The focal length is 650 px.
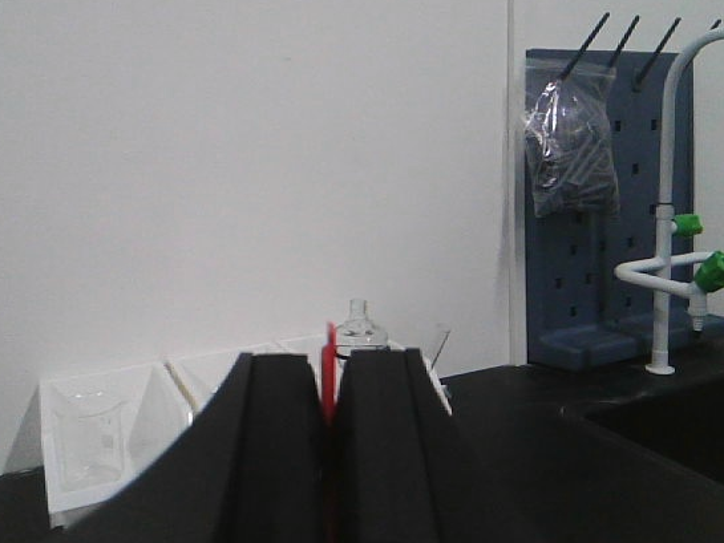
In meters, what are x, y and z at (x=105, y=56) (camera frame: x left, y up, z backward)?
(0.324, 0.272, -0.800)

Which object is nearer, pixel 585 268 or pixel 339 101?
pixel 339 101

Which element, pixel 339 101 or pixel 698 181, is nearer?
pixel 339 101

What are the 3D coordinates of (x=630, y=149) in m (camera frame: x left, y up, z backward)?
(-0.494, 0.227, -1.228)

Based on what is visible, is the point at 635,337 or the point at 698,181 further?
the point at 698,181

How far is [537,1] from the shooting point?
3.609 ft

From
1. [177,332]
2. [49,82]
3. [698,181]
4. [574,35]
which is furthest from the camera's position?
[698,181]

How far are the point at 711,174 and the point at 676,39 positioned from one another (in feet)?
0.991

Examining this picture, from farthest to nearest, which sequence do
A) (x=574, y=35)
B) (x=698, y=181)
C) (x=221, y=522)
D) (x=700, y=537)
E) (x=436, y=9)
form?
(x=698, y=181)
(x=574, y=35)
(x=436, y=9)
(x=700, y=537)
(x=221, y=522)

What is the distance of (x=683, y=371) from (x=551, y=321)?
0.727ft

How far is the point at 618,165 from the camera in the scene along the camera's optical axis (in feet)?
4.004

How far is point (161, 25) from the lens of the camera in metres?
0.826

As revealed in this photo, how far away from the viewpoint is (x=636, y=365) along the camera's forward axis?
46.65 inches

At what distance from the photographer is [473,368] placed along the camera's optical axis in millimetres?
1174

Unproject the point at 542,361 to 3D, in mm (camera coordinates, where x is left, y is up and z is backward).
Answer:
(-314, -156, -1177)

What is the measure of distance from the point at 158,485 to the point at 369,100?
95.7cm

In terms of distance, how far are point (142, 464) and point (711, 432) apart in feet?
2.958

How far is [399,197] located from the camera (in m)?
1.043

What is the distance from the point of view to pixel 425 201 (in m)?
1.069

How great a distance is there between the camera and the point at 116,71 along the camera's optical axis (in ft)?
2.656

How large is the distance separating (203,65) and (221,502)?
86.7cm

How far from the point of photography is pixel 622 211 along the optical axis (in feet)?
4.081

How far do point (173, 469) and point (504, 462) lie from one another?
821 mm
